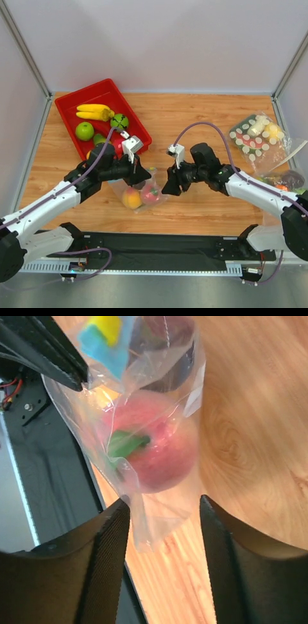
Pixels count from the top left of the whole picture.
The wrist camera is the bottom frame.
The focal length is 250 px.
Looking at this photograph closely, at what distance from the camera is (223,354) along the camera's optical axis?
23.9cm

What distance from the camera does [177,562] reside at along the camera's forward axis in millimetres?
255

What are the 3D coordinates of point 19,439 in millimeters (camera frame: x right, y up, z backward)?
(-207, 47, -394)

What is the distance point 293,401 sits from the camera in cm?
20.6

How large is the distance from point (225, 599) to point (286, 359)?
0.209m

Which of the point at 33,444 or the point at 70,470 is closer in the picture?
the point at 70,470

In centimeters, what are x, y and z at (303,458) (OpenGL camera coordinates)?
(12.5, 1.0, -20.0)

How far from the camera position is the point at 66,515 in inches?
13.18

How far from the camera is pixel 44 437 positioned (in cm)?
36.5

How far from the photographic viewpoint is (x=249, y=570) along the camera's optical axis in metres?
0.060

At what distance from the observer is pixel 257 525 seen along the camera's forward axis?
0.217 metres

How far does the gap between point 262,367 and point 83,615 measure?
0.233 meters

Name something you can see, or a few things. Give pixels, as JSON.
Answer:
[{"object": "pink-red fruit", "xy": [157, 447]}, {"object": "dark purple fruit", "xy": [171, 342]}]

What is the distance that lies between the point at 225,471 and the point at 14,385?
1.159 ft

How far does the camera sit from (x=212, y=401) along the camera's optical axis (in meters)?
0.243

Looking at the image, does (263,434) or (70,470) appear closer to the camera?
(263,434)

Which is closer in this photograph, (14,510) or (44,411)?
(44,411)

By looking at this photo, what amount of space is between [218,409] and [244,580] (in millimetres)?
200
